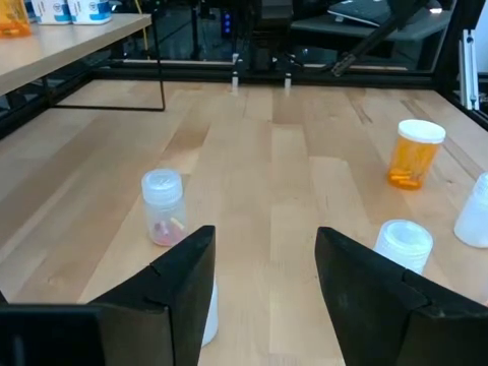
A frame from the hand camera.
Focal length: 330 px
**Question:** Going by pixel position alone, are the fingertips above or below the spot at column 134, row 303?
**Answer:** above

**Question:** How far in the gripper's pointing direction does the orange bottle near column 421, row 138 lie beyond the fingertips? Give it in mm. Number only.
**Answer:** 231

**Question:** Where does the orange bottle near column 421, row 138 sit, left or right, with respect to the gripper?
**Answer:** right

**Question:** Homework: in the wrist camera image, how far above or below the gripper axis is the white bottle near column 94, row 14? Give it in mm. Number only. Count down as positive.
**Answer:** -114

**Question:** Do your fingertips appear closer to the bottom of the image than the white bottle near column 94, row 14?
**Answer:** yes

